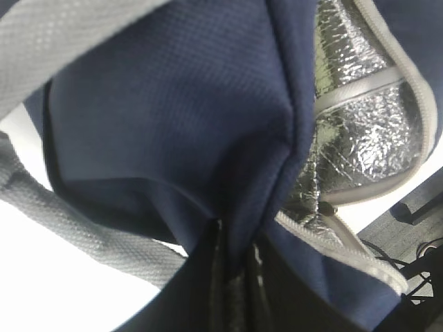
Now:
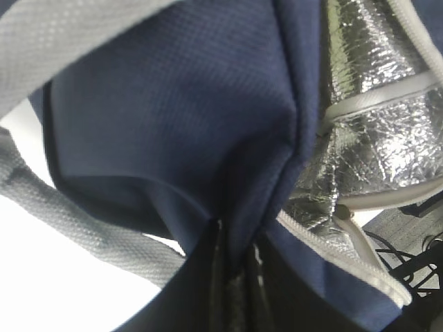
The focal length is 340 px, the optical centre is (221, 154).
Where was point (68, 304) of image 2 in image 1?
[65, 310]
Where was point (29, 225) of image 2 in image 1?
[26, 230]
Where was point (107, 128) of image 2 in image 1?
[106, 134]
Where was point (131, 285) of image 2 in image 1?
[128, 291]
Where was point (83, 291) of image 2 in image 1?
[80, 297]
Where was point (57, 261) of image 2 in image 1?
[54, 267]
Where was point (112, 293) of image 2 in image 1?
[109, 299]
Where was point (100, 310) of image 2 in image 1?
[97, 316]
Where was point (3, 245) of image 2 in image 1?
[0, 250]
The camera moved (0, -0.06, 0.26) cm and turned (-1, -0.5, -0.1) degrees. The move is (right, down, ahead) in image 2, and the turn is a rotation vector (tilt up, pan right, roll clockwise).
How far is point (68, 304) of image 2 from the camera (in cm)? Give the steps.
Same point in image 1: (65, 310)
Lens distortion: small
Corrected for the turn = (65, 310) rotated by (1, 0.5, 0.1) degrees = (70, 302)
Parallax in x = 70 - 68 = 2 px, too small to triangulate
Estimated depth ≈ 26.5 cm
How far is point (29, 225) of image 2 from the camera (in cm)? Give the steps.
Same point in image 1: (26, 230)
Lens distortion: small
Corrected for the turn = (26, 230) rotated by (1, 0.5, 0.1) degrees = (31, 223)
Parallax in x = 31 - 29 = 2 px, too small to triangulate
Estimated depth ≈ 24.2 cm
